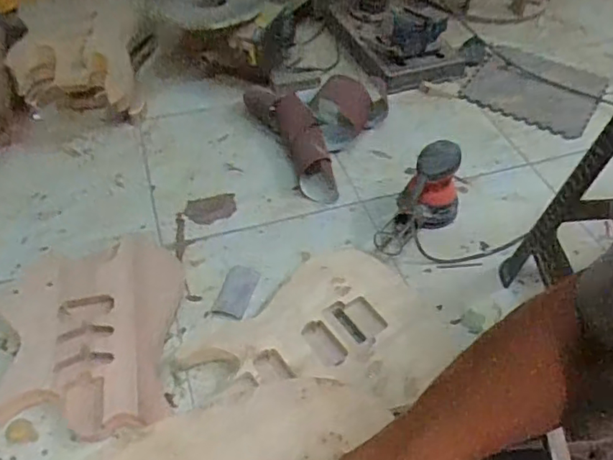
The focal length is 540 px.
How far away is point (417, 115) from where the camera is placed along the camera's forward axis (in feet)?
4.05

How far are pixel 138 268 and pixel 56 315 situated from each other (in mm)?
147

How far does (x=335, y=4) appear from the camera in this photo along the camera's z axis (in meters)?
1.44

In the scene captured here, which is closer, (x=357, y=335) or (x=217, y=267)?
(x=357, y=335)

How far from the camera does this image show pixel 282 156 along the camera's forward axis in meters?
1.19

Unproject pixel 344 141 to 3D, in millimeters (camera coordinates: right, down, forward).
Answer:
(84, -193, 1182)

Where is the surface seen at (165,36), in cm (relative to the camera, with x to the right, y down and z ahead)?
(-32.1, -44.2, 123.8)

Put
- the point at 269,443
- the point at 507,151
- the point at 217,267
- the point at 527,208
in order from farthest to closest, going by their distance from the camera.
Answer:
the point at 507,151, the point at 527,208, the point at 217,267, the point at 269,443

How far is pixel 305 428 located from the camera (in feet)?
1.39

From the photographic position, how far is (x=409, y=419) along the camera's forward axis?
377 mm

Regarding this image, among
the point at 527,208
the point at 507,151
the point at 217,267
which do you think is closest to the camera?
the point at 217,267

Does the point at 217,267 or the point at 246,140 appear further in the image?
the point at 246,140

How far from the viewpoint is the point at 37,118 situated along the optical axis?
1.20 meters

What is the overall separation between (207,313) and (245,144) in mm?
431

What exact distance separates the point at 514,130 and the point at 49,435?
3.541 ft

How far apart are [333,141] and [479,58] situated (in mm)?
517

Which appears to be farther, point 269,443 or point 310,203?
point 310,203

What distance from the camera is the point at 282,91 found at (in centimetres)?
124.4

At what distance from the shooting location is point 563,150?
3.913 ft

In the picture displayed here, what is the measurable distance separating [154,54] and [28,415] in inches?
32.29

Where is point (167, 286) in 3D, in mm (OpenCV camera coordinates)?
(-239, 97, 936)

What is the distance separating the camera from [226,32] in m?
1.18

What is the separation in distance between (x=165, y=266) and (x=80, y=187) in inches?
10.86
